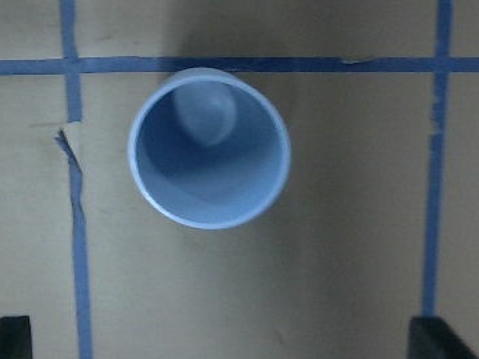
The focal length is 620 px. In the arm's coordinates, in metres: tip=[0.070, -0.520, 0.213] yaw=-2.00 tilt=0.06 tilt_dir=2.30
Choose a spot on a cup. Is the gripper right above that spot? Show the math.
Cup: at (210, 148)
Spot straight below the gripper: (196, 141)
Error right in the picture ≈ 0.009 m
Error up in the picture ≈ -0.003 m
Picture right, in the arm's axes = (cos(yaw), sin(yaw)) = (cos(-2.00), sin(-2.00)) = (-0.416, -0.909)
Picture up, in the arm's axes = (-sin(yaw), cos(yaw)) = (0.909, -0.416)
Move = error right × picture right + error up × picture up = 0.009 × (-0.416, -0.909) + (-0.003) × (0.909, -0.416) = (-0.006, -0.007) m
New position = tip + move = (0.070, -0.520) + (-0.006, -0.007) = (0.064, -0.527) m
Length of the move = √((-0.006)² + (-0.007)²) = 0.009 m
Lined up (within 0.02 m)? 0.009 < 0.02, so yes
